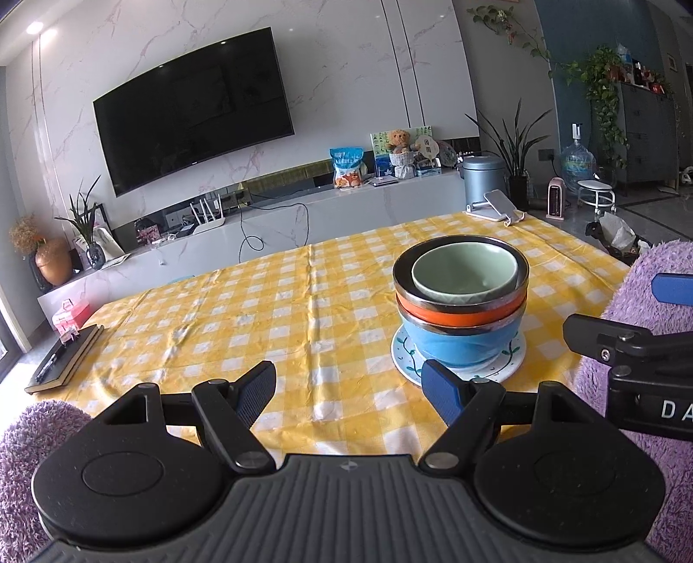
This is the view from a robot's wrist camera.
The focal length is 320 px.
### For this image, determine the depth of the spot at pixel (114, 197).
170.5 centimeters.

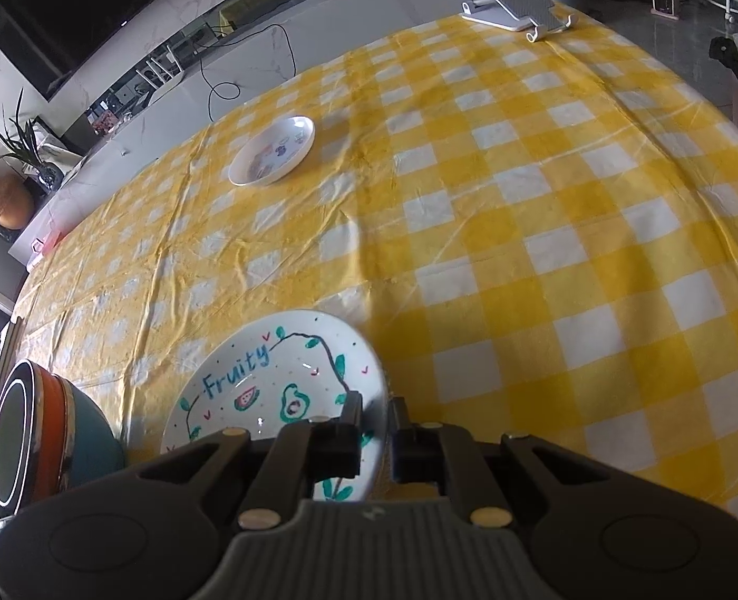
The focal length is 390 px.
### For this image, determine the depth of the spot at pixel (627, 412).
14.5 centimeters.

